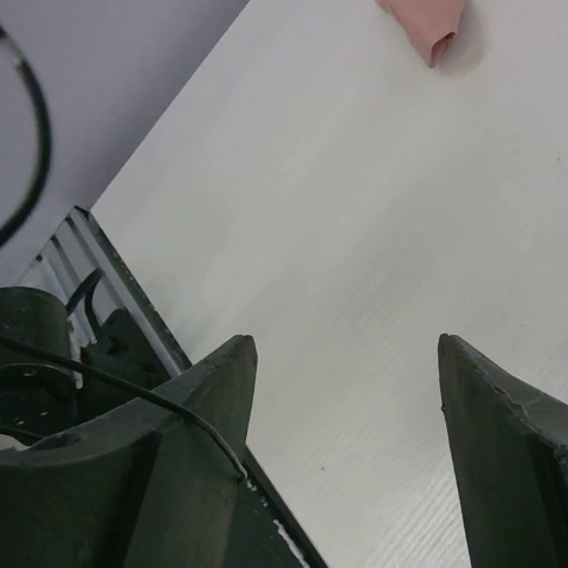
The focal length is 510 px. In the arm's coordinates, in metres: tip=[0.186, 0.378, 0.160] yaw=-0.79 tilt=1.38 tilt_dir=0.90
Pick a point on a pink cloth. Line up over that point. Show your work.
Pink cloth: pixel (427, 34)
Going straight down, the gripper lands at: (495, 428)
Error right in the picture ≈ -0.002 m
Error up in the picture ≈ 0.255 m
Picture right, in the arm's axes = (cos(yaw), sin(yaw)) = (cos(-0.79), sin(-0.79)) = (0.704, -0.710)
Picture up, in the arm's axes = (-sin(yaw), cos(yaw)) = (0.710, 0.704)
Move = error right × picture right + error up × picture up = -0.002 × (0.704, -0.710) + 0.255 × (0.710, 0.704) = (0.180, 0.181) m
Target = tip + move = (0.186, 0.378) + (0.180, 0.181) = (0.366, 0.559) m
Distance to move = √(0.180² + 0.181²) = 0.255 m
Lined up already (within 0.02 m)? 0.255 ≥ 0.02, so no
